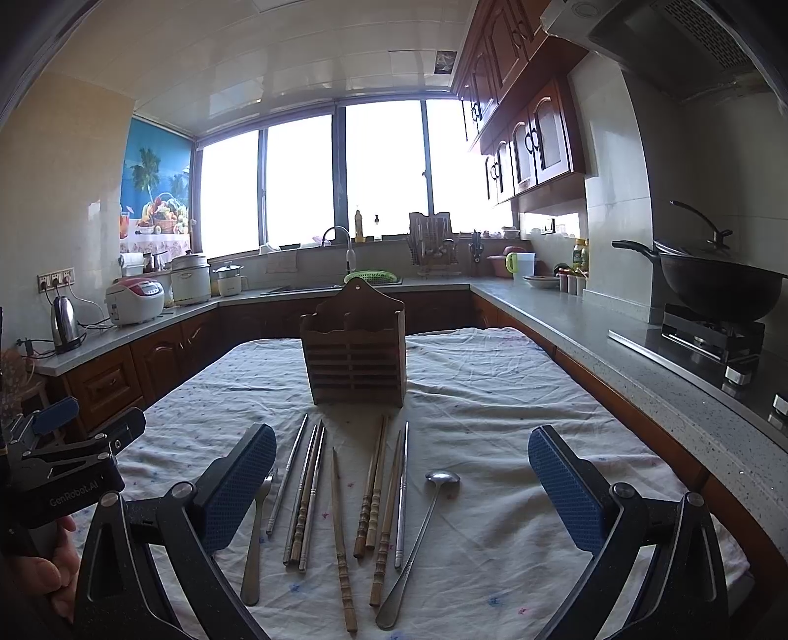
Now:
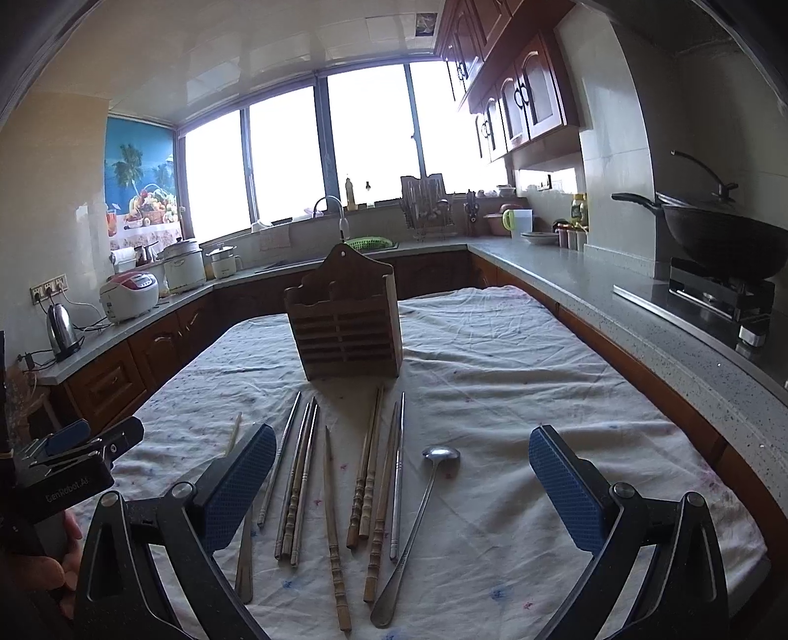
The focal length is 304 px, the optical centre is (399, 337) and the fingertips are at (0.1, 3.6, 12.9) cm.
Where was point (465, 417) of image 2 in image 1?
[465, 446]
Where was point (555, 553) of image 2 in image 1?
[546, 566]
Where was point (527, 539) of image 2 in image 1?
[521, 553]
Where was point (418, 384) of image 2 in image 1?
[421, 414]
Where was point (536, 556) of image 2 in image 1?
[529, 568]
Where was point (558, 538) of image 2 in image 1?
[549, 553]
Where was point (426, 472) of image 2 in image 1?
[428, 493]
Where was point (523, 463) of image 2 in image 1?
[518, 488]
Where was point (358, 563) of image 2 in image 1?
[365, 571]
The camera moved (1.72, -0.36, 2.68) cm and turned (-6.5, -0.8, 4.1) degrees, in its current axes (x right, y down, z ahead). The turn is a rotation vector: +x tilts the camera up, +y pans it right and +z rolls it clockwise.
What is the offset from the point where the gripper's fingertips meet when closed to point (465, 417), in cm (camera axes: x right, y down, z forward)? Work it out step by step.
Same point in image 1: (465, 446)
Lens distortion: too large to triangulate
Depth ≈ 31.0 cm
Right of the camera ≈ 7.0 cm
Down from the camera ≈ 8.5 cm
From the fingertips = (right, down, depth) − fingertips = (7.0, 8.5, 31.0) − (0.1, 3.6, 12.9) = (6.9, 4.9, 18.1) cm
Between the fingers? no
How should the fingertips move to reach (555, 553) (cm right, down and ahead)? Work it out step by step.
Same point in image 1: (546, 566)
Lens distortion: too large to triangulate
Depth ≈ 14.4 cm
Right of the camera ≈ 10.4 cm
Down from the camera ≈ 14.4 cm
From the fingertips = (right, down, depth) − fingertips = (10.4, 14.4, 14.4) − (0.1, 3.6, 12.9) = (10.3, 10.8, 1.5) cm
Between the fingers? no
